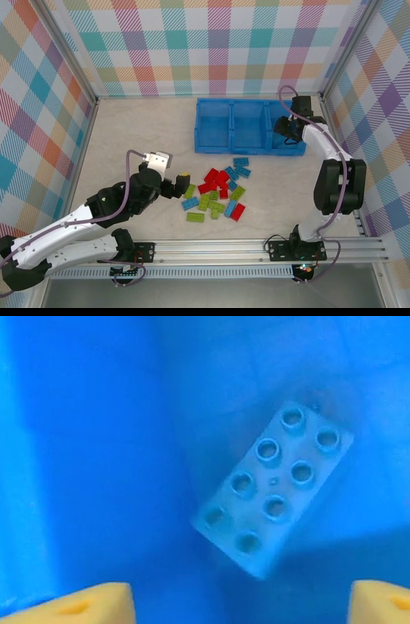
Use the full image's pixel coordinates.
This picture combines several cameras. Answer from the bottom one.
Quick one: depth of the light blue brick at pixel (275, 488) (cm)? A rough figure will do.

19

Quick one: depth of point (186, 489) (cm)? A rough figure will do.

21

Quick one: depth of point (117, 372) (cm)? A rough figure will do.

17

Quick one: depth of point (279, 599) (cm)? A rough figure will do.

21

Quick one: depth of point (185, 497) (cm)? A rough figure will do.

21

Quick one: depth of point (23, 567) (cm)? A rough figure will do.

12

